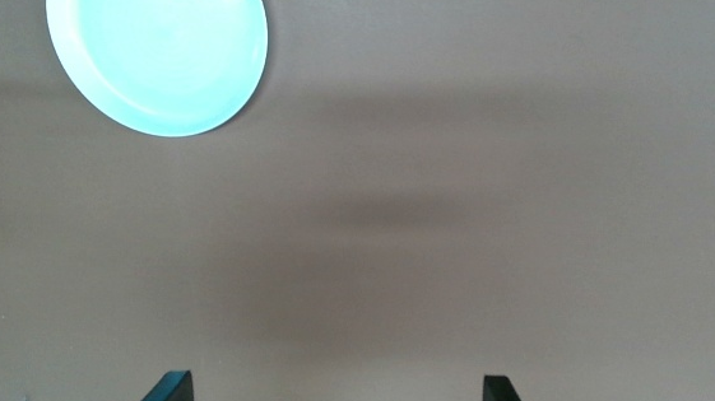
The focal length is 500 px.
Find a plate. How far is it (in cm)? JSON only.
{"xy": [158, 21], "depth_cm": 42.8}
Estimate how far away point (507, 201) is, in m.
0.493
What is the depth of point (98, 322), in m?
0.541
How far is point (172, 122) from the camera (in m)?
0.458
